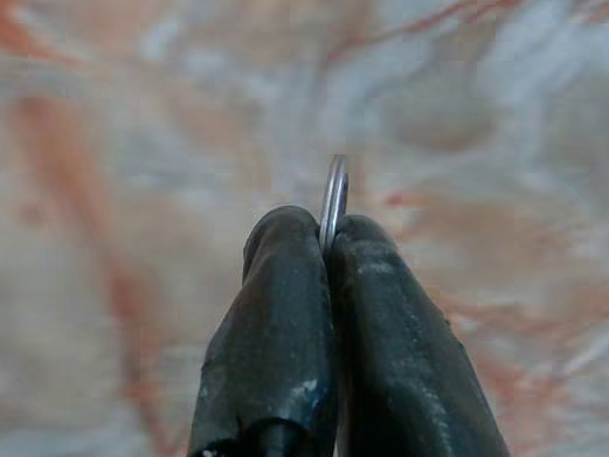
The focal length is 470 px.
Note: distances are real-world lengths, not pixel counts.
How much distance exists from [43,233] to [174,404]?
0.531ft

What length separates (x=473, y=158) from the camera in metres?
0.256

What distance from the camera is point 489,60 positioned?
0.223 metres

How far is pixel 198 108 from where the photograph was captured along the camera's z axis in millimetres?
209

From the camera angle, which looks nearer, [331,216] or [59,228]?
[331,216]

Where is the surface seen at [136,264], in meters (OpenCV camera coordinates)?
(-0.092, 0.020, 0.253)

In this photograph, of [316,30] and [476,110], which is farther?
[476,110]

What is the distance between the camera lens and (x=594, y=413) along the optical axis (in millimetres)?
474

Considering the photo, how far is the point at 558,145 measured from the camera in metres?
0.263

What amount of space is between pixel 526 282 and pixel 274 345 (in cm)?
31.3

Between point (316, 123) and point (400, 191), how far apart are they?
0.065m

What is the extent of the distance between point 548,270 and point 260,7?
0.850ft

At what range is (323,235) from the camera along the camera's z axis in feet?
0.285

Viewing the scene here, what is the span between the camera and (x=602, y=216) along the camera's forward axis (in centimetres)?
30.6

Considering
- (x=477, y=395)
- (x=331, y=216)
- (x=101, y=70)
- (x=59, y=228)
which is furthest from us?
(x=59, y=228)

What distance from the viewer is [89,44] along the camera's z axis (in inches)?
7.23

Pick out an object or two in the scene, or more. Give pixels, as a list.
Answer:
- thin metal ring (333, 199)

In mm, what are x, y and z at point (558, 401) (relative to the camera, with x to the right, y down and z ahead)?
(236, 161, 443)
